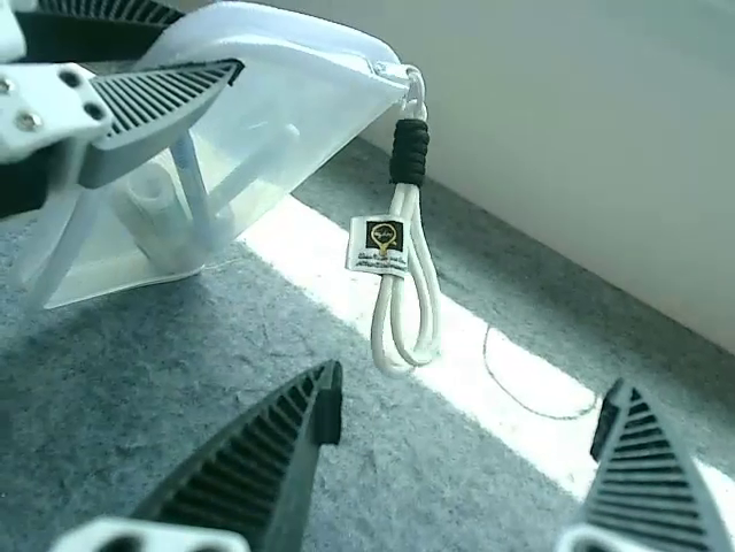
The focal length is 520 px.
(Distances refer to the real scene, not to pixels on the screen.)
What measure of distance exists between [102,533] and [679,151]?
0.464m

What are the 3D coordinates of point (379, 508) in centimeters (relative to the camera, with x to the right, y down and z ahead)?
(-0.1, 12.4, 27.8)

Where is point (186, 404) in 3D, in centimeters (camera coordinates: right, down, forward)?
(-10.9, 7.1, 29.1)

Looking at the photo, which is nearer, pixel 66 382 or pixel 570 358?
pixel 66 382

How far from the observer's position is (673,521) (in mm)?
76

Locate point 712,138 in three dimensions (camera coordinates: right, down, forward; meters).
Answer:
(0.255, -0.106, 0.400)

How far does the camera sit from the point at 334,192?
0.473 metres

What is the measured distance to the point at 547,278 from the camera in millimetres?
466

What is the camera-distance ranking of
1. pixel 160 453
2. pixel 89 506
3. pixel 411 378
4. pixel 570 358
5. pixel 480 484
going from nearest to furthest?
pixel 89 506, pixel 160 453, pixel 480 484, pixel 411 378, pixel 570 358

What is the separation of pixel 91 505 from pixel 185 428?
55mm

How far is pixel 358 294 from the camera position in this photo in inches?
15.26

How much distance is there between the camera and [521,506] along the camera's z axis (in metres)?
0.302

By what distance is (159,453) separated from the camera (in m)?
0.267

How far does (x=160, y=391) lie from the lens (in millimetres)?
292

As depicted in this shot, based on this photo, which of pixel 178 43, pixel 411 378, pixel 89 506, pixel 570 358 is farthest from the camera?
pixel 570 358

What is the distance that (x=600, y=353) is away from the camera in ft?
1.357

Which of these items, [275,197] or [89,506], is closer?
[89,506]

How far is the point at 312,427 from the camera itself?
11.1cm

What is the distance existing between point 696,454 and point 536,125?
29.1 cm

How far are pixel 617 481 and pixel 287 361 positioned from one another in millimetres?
263

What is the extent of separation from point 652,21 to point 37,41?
39.2cm

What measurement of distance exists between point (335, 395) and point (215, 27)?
0.447 feet

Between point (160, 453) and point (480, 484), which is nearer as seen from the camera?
point (160, 453)
